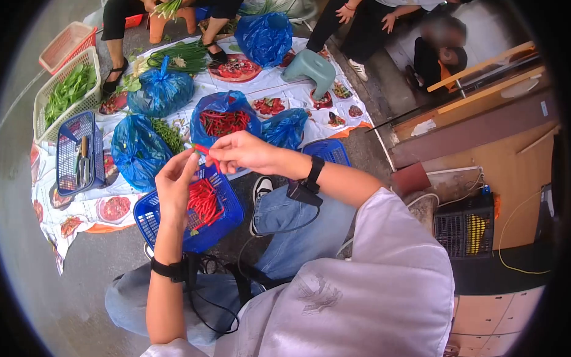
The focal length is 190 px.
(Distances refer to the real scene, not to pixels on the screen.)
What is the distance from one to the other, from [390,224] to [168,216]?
0.363 m

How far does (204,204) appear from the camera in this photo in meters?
0.659

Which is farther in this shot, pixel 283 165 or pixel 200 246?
pixel 200 246

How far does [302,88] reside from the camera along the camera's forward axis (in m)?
1.137

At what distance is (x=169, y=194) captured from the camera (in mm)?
284

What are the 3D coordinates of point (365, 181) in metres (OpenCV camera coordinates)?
(0.170, 0.006, 0.377)

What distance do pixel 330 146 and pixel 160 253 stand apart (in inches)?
31.62

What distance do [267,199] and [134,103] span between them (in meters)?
0.717

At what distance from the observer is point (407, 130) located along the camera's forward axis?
1.299 meters

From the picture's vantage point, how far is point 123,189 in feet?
1.894

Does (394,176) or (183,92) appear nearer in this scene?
(183,92)

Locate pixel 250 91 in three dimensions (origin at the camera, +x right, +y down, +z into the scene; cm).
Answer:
(-19.0, -47.4, 93.7)

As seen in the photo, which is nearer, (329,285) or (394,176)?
(329,285)

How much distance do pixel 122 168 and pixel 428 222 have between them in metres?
1.782

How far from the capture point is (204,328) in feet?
0.952

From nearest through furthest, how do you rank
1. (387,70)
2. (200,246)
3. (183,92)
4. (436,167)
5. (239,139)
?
(239,139) → (200,246) → (183,92) → (436,167) → (387,70)

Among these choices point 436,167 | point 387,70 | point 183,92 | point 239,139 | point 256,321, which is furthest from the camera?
point 387,70

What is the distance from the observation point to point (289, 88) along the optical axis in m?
1.088

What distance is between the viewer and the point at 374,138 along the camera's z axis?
4.654 ft

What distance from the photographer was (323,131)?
1122mm

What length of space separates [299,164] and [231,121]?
54.6cm

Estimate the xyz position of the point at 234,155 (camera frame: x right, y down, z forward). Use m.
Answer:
(-0.097, -0.045, 0.349)

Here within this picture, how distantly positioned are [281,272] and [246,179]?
501mm
